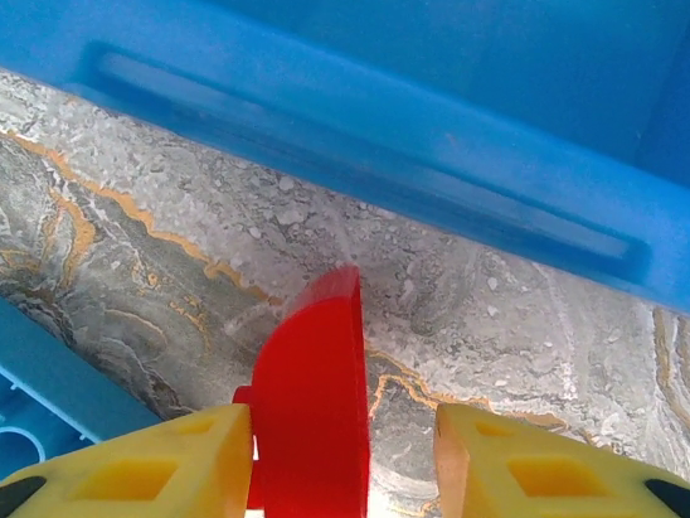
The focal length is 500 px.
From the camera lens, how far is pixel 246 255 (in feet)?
0.380

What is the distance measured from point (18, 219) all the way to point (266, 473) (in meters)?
0.080

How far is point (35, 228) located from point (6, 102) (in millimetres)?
28

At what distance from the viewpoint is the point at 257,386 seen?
0.289 feet

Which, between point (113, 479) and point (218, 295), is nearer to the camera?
point (113, 479)

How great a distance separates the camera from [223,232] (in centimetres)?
11.5

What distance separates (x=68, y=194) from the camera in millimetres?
110

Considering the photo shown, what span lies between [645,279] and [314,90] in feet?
0.162

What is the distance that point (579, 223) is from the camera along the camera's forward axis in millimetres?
64

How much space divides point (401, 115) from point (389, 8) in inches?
2.42

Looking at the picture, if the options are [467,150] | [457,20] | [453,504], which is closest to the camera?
[467,150]

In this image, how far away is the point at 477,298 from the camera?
0.122 m

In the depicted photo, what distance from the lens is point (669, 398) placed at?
13.1 centimetres

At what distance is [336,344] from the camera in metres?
0.087

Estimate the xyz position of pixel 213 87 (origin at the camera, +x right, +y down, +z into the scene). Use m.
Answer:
(-0.016, -0.020, 0.058)

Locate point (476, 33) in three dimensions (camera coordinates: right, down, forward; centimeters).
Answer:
(3.0, -5.1, 11.0)

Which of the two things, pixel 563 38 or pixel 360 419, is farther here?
pixel 563 38

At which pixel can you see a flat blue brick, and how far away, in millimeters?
[3,383], 99 millimeters
